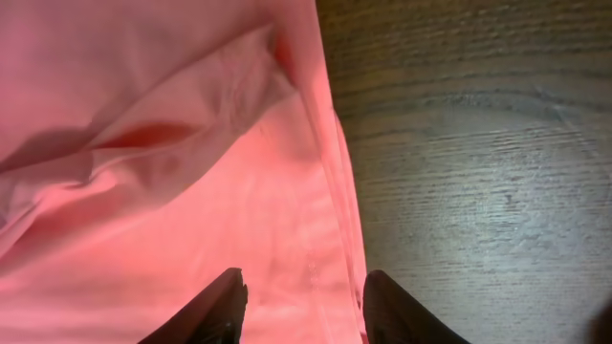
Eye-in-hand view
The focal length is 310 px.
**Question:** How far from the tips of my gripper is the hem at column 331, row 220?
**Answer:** 0.052 m

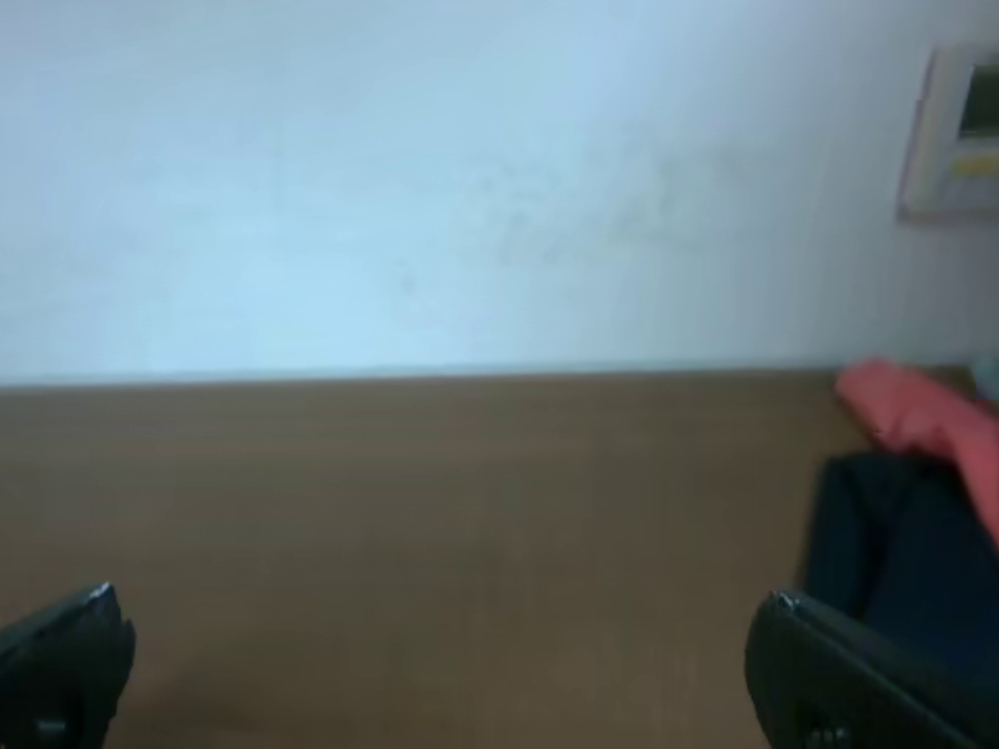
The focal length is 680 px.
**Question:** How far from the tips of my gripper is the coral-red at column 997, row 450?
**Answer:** 0.439 m

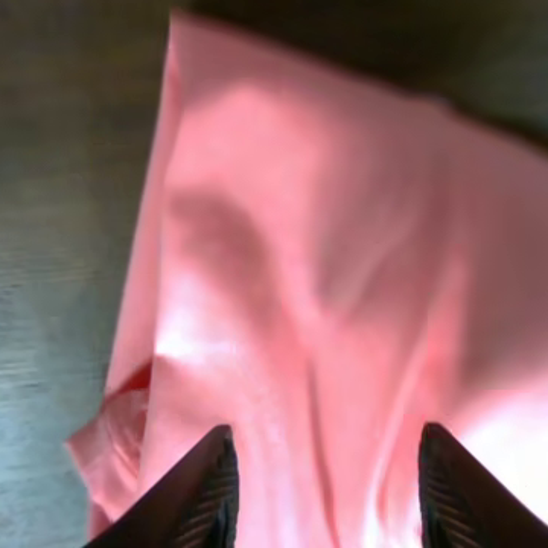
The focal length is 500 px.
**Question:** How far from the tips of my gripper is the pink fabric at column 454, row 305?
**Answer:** 0.079 m

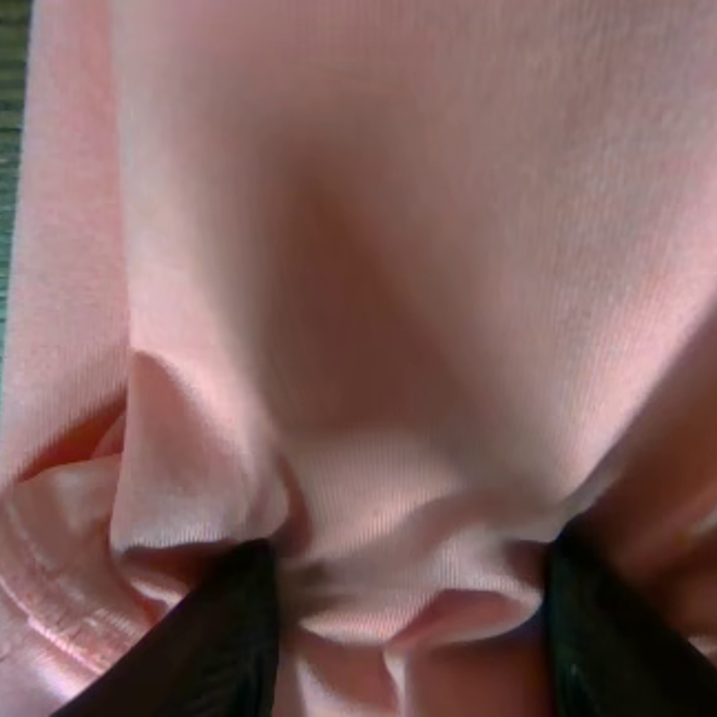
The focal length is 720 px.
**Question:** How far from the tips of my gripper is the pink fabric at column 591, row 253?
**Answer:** 0.050 m

